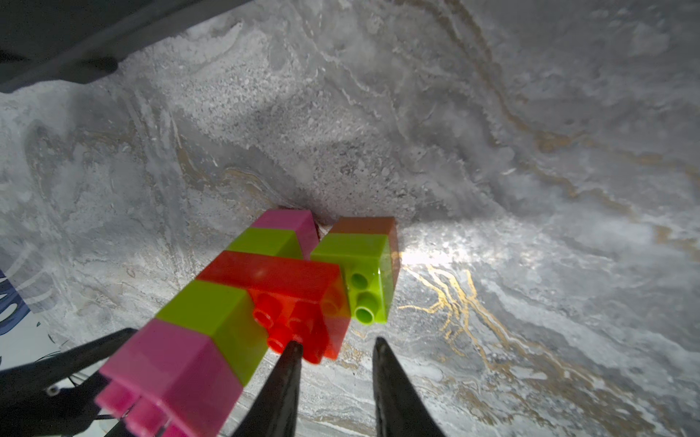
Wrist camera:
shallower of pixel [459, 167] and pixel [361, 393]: Pixel [459, 167]
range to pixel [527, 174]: 10 centimetres
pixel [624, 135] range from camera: 8 centimetres
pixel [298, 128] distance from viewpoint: 13 centimetres
